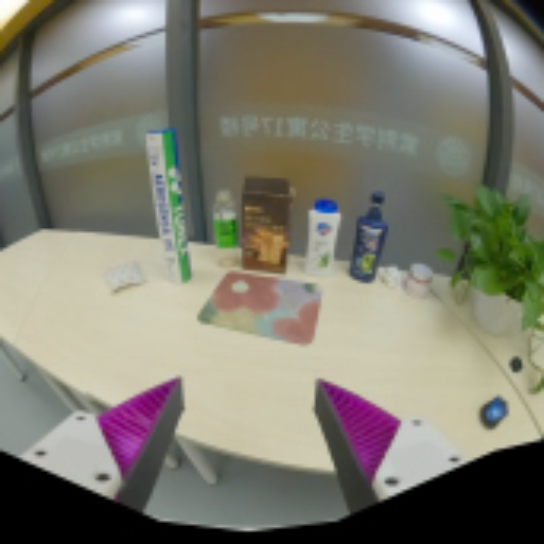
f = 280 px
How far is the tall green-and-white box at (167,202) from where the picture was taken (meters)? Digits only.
0.572
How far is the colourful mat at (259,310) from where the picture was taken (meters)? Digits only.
0.623
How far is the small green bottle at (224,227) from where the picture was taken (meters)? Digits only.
0.701
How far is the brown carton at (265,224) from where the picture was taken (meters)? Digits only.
0.675
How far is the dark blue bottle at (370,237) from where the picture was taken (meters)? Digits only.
0.655
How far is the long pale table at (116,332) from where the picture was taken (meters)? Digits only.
0.539
